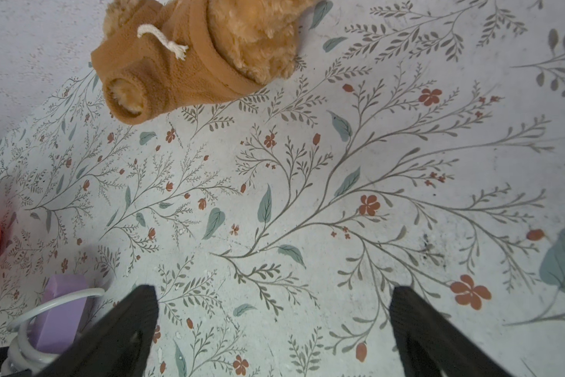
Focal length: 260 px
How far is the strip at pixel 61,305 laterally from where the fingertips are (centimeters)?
Left 22.6 centimeters.
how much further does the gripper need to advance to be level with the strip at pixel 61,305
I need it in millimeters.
112 millimeters.
